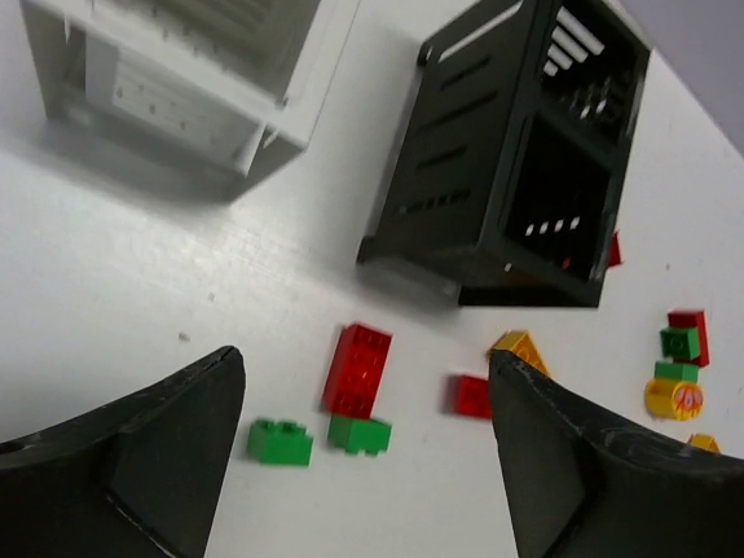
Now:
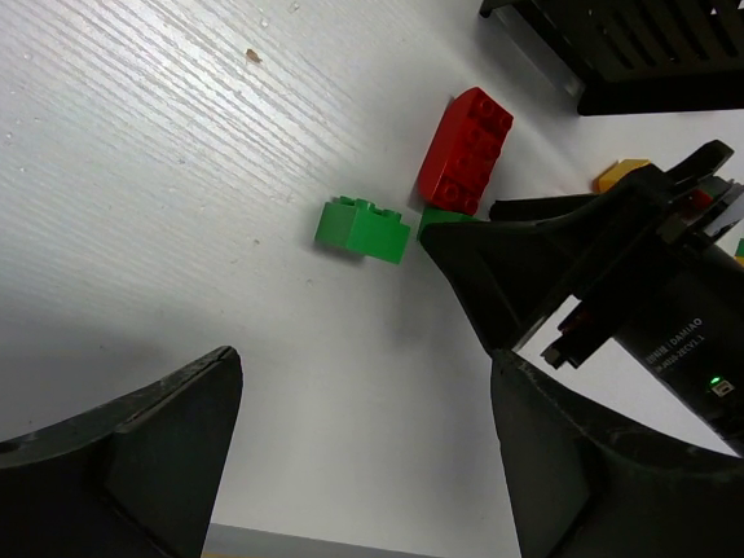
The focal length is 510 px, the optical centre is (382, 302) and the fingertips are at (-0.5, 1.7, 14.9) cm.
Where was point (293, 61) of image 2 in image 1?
[213, 332]
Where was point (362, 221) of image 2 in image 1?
[278, 436]
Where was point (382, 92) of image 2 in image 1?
[285, 336]
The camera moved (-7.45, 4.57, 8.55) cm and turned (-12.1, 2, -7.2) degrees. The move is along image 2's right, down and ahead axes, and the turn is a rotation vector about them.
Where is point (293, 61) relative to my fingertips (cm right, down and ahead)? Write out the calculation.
Match in image 1: (213, 332)
Lens distortion: small
With the camera's turn undone = (213, 332) rotated by (12.1, -2, 7.2) degrees = (195, 200)
Shift in y = 200 - 61 = 139 px
Pixels from centre = 200 - 302 = -102 px
Depth = (focal length · move down - pixels from centre · move ahead) / shift = (510 · 4.57 - (-102) · 8.55) / 139 = (2330.7 - (-872.1)) / 139 = 3202.8 / 139 = 23.0 cm
Right of the camera ≈ -4.1 cm
Down from the camera ≈ -11.0 cm
From the fingertips = (right, down, depth) - fingertips = (-4.1, -11.0, 23.0) - (-0.5, 1.7, 14.9) = (-3.6, -12.7, 8.1) cm
Would closing now pinch that exact spot? no
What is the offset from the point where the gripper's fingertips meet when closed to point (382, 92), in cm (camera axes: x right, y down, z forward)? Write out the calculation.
Match in image 1: (285, 336)
Lens distortion: small
With the camera's turn undone = (285, 336) rotated by (12.1, -2, 7.2) degrees = (269, 214)
Shift in y = 214 - 92 = 122 px
Pixels from centre = 214 - 302 = -88 px
Depth = (focal length · move down - pixels from centre · move ahead) / shift = (510 · 4.57 - (-88) · 8.55) / 122 = (2330.7 - (-752.4)) / 122 = 3083.1 / 122 = 25.3 cm
Right of the camera = (x - centre x) · depth / focal length = (382 - 382) · 25.3 / 510 = 0.0 cm
Down from the camera = (y - centre y) · depth / focal length = (92 - 302) · 25.3 / 510 = -10.4 cm
From the fingertips = (right, down, depth) - fingertips = (0.0, -10.4, 25.3) - (-0.5, 1.7, 14.9) = (0.5, -12.1, 10.4) cm
Would closing now pinch that exact spot? no
